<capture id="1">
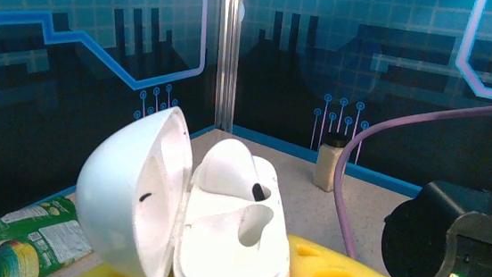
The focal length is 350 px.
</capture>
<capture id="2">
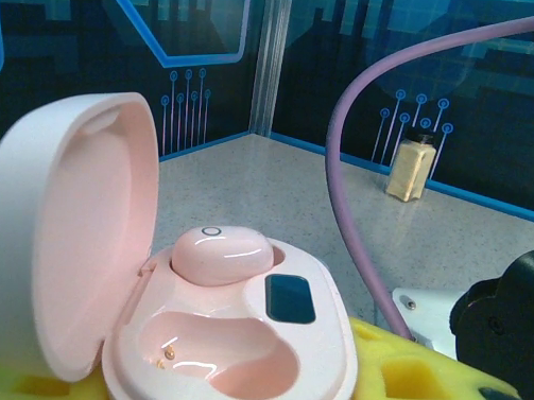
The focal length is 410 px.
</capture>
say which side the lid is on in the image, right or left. Right
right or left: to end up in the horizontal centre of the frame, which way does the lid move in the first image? Right
